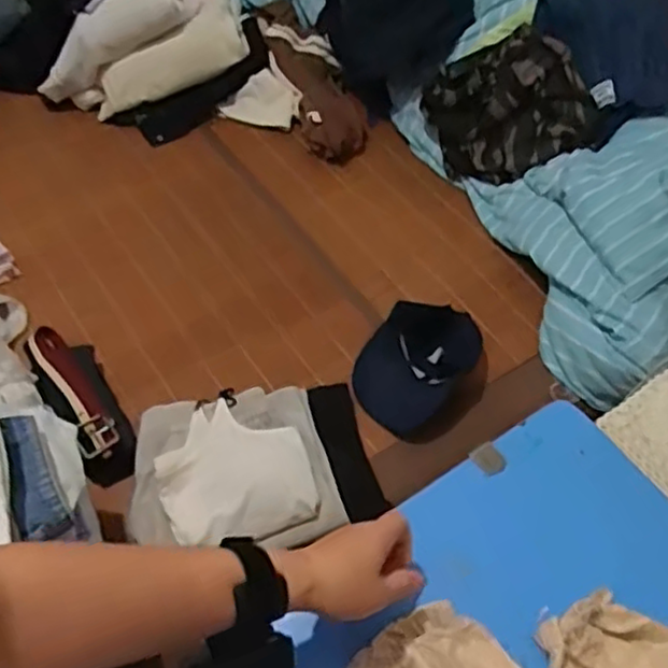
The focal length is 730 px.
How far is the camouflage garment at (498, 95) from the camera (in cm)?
129.1
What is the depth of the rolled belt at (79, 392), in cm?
100.9
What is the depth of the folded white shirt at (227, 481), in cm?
92.4
